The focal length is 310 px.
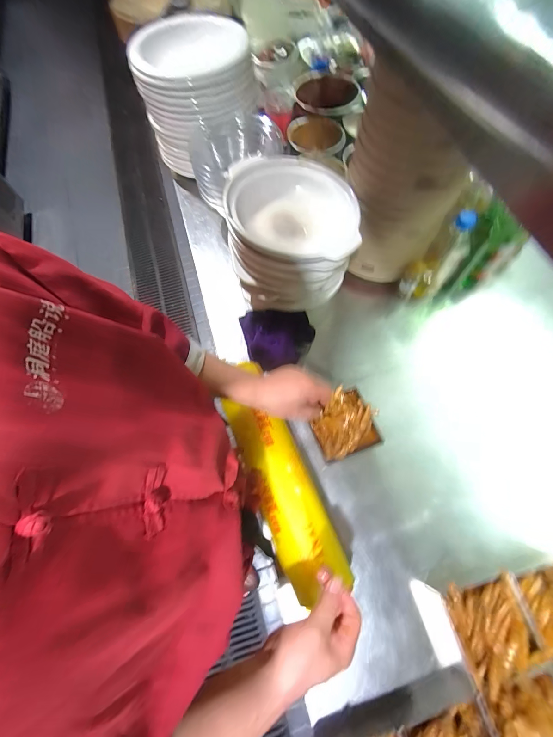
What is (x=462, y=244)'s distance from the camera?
0.657m

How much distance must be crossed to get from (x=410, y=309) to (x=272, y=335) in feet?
1.292

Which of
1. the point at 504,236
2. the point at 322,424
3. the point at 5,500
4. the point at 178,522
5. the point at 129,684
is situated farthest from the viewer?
the point at 504,236

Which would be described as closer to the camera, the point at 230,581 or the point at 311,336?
the point at 230,581

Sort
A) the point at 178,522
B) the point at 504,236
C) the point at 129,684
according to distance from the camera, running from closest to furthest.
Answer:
the point at 129,684 → the point at 178,522 → the point at 504,236

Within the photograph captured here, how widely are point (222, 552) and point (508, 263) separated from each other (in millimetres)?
906

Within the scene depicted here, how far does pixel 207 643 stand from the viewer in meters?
0.282

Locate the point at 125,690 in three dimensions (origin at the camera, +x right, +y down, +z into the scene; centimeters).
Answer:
(-10.4, 22.1, 21.1)

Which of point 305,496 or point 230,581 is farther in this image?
point 305,496

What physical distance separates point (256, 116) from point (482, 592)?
107.6 cm

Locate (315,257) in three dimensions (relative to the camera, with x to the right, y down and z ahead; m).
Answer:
(0.070, -0.198, 0.551)

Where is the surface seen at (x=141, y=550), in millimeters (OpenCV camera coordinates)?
(-107, 144, 244)

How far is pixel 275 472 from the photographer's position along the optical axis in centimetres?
51.4

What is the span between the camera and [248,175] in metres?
0.637

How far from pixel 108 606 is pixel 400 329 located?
0.720 meters

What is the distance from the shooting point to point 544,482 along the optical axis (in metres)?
0.768

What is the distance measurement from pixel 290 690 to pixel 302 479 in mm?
254

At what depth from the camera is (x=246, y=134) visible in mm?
790

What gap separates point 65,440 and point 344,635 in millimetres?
374

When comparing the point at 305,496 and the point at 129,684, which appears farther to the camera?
the point at 305,496

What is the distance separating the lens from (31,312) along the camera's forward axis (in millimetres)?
230

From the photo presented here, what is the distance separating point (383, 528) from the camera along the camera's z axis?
571 millimetres

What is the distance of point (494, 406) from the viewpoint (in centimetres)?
87.8
